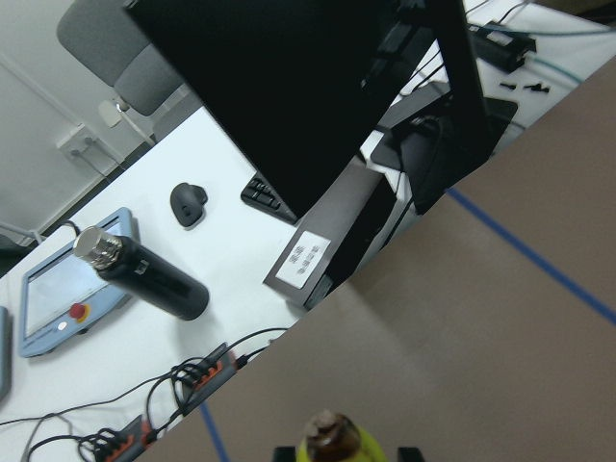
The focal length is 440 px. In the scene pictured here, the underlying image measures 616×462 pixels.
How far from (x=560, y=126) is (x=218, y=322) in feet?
1.800

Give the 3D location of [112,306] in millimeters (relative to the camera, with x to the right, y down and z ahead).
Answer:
(-353, 138, 798)

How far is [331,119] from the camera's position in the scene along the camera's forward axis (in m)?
0.525

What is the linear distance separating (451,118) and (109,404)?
702 millimetres

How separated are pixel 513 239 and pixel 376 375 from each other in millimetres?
204

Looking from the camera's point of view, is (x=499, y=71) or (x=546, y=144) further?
(x=499, y=71)

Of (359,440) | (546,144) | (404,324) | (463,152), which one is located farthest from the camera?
(463,152)

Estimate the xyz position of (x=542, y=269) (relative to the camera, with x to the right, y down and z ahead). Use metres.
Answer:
(0.234, 0.039, 0.444)

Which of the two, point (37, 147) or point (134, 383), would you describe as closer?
point (134, 383)

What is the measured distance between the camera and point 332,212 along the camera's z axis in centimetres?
64.0

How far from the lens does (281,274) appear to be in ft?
2.043

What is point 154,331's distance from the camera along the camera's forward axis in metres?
0.764

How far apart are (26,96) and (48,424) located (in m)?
1.648

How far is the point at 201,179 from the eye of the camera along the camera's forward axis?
3.001ft

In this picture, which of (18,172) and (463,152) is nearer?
(463,152)

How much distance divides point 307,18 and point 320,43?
3.2 cm

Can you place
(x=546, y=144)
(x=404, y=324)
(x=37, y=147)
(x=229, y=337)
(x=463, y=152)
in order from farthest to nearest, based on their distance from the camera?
1. (x=37, y=147)
2. (x=229, y=337)
3. (x=463, y=152)
4. (x=546, y=144)
5. (x=404, y=324)

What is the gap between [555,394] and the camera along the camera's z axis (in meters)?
0.387

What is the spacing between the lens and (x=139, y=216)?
94.3 cm

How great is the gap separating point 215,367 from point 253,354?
0.187 ft

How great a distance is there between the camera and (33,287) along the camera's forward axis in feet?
3.045

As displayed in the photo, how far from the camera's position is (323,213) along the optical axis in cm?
64.6

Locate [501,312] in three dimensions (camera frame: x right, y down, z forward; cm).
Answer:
(19.2, 8.2, 43.9)
